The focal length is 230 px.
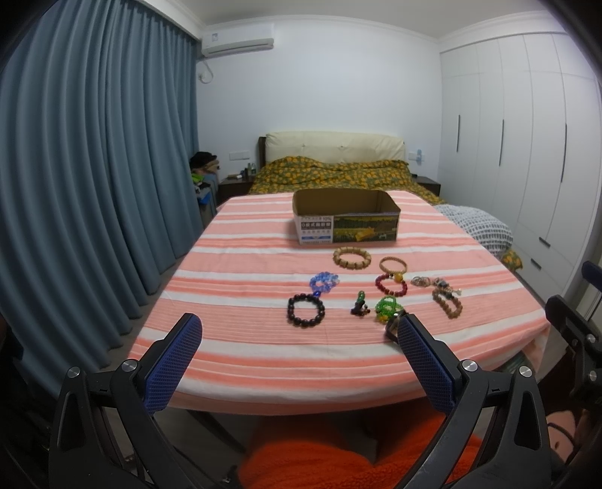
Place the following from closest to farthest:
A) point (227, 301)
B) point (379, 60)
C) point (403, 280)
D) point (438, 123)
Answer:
1. point (227, 301)
2. point (403, 280)
3. point (379, 60)
4. point (438, 123)

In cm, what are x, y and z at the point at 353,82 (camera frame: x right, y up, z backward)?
(64.6, 196.3, -217.7)

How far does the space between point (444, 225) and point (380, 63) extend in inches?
102.32

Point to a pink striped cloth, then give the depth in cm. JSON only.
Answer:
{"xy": [245, 339], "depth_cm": 34.3}

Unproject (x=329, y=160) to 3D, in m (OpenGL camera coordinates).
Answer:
(0.337, 0.987, -2.447)

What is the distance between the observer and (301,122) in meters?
2.424

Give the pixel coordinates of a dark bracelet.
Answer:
(306, 309)

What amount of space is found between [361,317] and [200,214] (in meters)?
2.280

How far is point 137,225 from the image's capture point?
1345 mm

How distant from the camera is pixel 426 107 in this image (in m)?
2.284

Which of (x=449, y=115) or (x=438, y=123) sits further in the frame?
(x=438, y=123)

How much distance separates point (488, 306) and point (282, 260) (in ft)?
1.595

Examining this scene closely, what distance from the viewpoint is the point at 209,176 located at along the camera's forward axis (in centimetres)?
241.6

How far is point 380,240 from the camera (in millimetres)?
610

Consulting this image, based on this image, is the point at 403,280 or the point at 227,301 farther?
the point at 403,280

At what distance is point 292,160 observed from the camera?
90.62 inches

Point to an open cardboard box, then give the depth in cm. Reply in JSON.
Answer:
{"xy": [346, 218], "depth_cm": 57.3}

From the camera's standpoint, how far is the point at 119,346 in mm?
1067

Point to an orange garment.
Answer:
(339, 459)

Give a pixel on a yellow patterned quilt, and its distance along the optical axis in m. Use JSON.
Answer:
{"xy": [339, 175], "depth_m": 2.326}

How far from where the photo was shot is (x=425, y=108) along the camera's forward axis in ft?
7.528

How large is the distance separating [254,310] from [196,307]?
11.5cm
